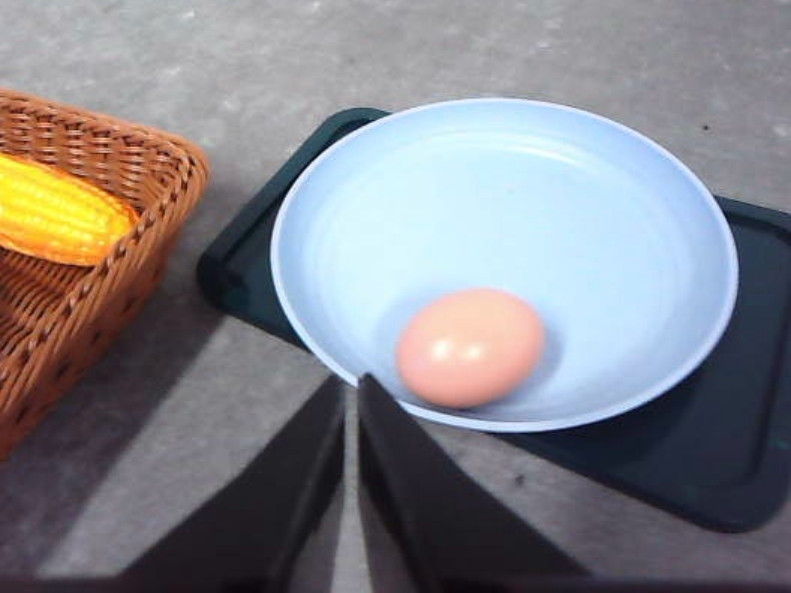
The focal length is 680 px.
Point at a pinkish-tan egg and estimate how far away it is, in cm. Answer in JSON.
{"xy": [469, 348], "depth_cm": 24.7}
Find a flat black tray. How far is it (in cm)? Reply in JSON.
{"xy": [739, 444], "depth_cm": 25.2}
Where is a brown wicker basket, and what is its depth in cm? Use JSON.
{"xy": [140, 157], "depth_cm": 33.4}
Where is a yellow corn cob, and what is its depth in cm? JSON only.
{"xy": [14, 199], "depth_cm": 32.2}
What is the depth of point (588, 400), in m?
0.26
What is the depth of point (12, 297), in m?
0.33
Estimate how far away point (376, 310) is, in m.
0.31
